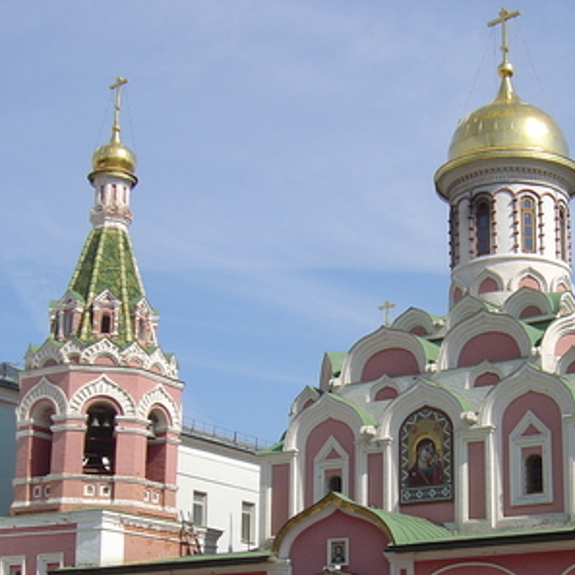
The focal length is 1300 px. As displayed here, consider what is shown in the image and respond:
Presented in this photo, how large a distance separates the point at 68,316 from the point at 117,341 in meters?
1.36

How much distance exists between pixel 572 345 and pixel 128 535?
10429mm

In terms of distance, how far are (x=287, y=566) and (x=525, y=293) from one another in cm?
819

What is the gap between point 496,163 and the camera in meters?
29.6

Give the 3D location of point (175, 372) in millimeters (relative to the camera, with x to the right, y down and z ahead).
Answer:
(-2706, 2058, 31508)

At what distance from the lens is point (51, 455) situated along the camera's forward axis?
1184 inches

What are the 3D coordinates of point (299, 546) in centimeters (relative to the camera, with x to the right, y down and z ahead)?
(20, 476, 2362)

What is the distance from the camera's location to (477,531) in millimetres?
23855

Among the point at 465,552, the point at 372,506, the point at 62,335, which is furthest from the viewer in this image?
the point at 62,335

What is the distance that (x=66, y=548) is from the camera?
1113 inches

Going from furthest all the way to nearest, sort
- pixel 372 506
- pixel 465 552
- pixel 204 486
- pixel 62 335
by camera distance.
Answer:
1. pixel 204 486
2. pixel 62 335
3. pixel 372 506
4. pixel 465 552

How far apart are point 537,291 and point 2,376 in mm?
15173

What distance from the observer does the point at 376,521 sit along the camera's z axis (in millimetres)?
22704

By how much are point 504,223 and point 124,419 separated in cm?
970

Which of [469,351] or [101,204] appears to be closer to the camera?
[469,351]

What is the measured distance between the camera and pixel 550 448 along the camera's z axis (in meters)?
23.8

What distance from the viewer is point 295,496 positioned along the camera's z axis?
2654 centimetres

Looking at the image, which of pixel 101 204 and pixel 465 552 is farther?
pixel 101 204

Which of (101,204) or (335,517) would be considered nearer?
(335,517)

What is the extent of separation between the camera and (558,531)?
2041cm

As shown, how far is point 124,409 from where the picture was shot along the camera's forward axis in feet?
98.0

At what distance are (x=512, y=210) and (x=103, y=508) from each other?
11.3m

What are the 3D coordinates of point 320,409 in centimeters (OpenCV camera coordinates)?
(68, 252, 2685)
